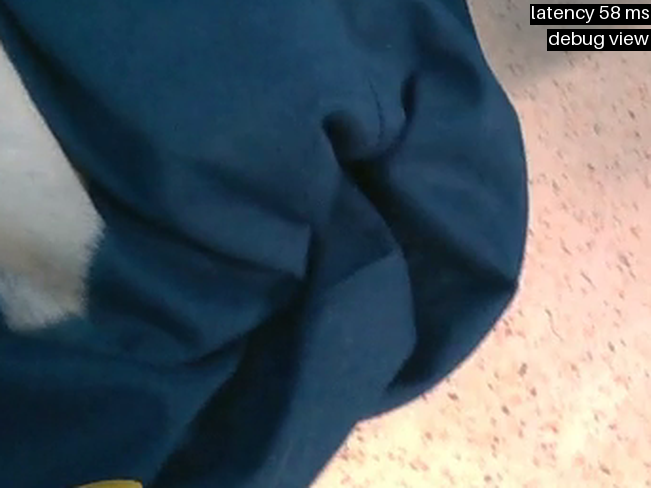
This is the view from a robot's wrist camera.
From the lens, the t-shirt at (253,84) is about 0.192 m away.
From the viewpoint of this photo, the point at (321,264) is 0.201 m away.
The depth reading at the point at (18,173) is 0.175 m.
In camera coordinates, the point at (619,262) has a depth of 0.303 m.
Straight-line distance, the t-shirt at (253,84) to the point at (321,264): 0.051 m.
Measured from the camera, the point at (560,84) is 0.321 m away.
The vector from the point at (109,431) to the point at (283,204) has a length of 0.070 m.
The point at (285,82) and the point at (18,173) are 0.068 m apart.
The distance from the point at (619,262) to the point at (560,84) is 0.083 m.
